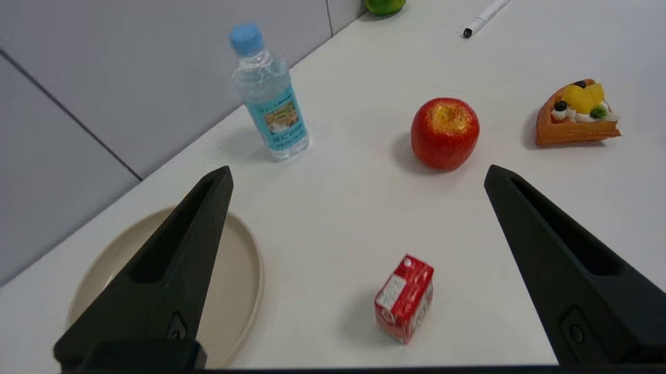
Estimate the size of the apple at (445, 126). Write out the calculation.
Real size: about 8.1 cm
Endpoints: (437, 168), (451, 98)
Size in pixels = sqrt((451 - 437)^2 + (168 - 98)^2) = 71 px
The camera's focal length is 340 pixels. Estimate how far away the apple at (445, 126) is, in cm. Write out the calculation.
Distance = focal length * real size / size in pixels = 340 * 8.1 / 71 = 38.8 cm
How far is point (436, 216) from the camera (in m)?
0.375
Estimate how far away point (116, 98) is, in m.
0.402
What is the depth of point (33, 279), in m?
0.406
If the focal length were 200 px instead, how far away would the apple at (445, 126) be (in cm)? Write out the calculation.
Distance = focal length * real size / size in pixels = 200 * 8.1 / 71 = 22.8 cm
